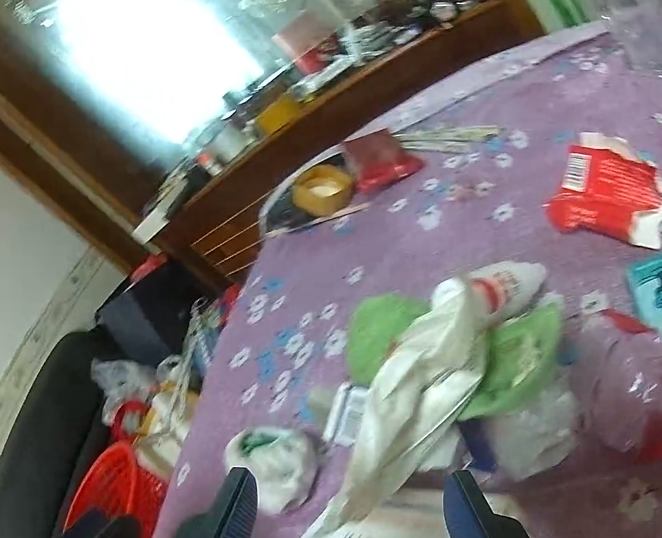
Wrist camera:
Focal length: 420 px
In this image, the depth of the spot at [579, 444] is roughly 16.2 centimetres.
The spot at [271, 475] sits 23.8 centimetres from the camera.
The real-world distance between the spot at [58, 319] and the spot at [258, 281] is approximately 130.9 centimetres.
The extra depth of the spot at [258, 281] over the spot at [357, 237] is 9.1 centimetres.
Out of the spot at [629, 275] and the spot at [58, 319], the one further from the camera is the spot at [58, 319].
